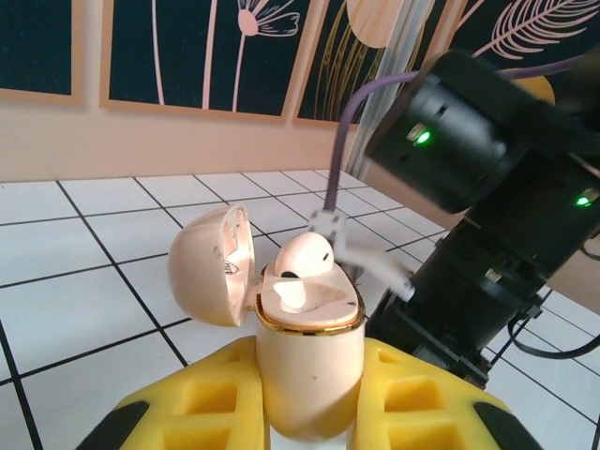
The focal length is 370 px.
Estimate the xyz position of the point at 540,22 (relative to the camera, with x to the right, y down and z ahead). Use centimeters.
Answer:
(42.5, -35.8, 64.5)

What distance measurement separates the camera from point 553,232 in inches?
7.28

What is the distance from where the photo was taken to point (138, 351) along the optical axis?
0.288 metres

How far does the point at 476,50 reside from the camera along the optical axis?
717mm

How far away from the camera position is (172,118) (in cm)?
55.0

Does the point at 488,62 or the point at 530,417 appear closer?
the point at 530,417

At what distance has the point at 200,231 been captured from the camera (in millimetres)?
75

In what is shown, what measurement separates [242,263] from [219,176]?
1.892 feet

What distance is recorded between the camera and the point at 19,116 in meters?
0.423

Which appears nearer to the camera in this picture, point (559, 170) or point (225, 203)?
point (559, 170)

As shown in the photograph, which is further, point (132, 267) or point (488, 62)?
point (488, 62)

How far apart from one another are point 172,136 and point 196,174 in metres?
0.083

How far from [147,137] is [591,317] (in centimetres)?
72.4

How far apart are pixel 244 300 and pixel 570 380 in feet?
1.567

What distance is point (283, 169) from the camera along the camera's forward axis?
2.528 ft

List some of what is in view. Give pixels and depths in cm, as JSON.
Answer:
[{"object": "pale charging case", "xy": [309, 394], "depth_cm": 6.6}]

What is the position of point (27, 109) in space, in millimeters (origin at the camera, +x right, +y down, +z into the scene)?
(-313, -136, 425)

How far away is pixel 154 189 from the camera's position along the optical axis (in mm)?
536
